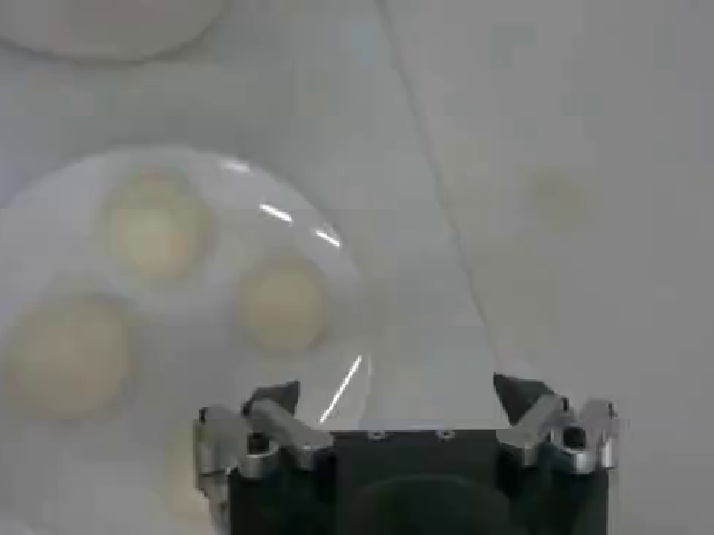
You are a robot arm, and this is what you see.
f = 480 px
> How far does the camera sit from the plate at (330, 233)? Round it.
46 cm.
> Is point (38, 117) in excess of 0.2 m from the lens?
Yes.
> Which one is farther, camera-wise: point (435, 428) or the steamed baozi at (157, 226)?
Point (435, 428).
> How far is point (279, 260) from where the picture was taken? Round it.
44 cm.
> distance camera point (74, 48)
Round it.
41 cm.
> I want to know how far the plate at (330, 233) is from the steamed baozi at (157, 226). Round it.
15 cm.
